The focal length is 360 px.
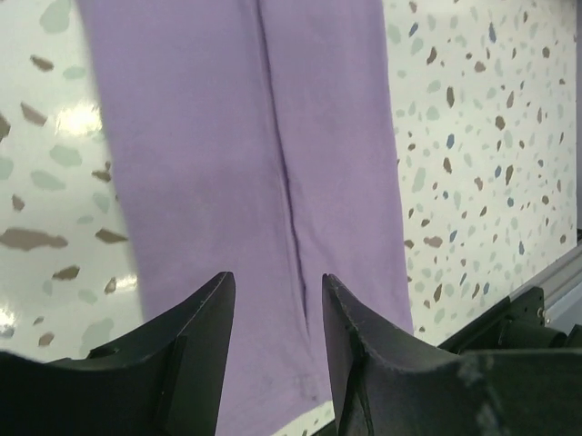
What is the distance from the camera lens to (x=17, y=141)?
0.614ft

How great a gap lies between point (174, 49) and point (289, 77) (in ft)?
0.279

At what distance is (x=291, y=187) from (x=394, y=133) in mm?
122

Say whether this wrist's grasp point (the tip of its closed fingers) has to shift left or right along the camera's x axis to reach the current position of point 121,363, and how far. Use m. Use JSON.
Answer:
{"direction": "left", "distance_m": 0.021}

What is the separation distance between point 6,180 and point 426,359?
221mm

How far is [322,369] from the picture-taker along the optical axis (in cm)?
31.5

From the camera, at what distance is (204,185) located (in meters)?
0.242

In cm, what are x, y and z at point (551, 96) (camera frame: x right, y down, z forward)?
(34.6, -16.9, 47.6)

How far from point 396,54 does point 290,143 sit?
0.141m

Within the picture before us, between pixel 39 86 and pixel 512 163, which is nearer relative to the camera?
pixel 39 86

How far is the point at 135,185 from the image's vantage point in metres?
0.220

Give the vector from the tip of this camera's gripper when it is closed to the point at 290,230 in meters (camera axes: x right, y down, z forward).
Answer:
(0.003, -0.017, 0.135)

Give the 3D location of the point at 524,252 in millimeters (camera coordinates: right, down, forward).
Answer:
(314, 44, 484)

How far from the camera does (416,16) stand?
0.330 m

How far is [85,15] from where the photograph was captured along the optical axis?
0.197 metres

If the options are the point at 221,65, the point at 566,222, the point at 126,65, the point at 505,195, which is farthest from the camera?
the point at 566,222

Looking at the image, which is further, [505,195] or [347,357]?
[505,195]

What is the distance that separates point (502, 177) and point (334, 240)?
26.6 centimetres

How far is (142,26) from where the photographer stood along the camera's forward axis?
212mm

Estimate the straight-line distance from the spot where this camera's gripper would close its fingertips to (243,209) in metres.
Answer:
0.120

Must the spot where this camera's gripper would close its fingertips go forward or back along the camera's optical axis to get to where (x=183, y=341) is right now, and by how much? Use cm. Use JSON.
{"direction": "back", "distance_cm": 7.0}

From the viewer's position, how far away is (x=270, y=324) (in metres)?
0.282

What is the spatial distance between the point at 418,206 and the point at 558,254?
1.120ft

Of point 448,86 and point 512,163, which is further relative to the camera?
point 512,163

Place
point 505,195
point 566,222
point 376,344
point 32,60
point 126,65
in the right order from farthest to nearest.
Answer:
point 566,222 → point 505,195 → point 126,65 → point 32,60 → point 376,344

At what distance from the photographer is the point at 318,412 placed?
31.9 cm

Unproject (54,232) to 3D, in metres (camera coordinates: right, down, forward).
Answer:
(-0.139, 0.006, 0.200)
